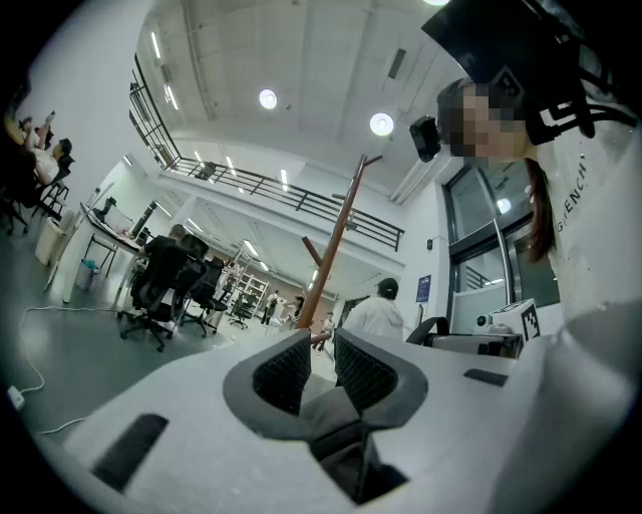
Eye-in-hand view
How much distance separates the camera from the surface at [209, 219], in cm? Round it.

380

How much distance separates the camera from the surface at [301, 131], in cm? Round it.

317

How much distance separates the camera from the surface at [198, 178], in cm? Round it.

317

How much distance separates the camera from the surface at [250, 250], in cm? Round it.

434

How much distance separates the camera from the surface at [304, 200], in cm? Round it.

339

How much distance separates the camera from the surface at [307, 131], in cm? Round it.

315

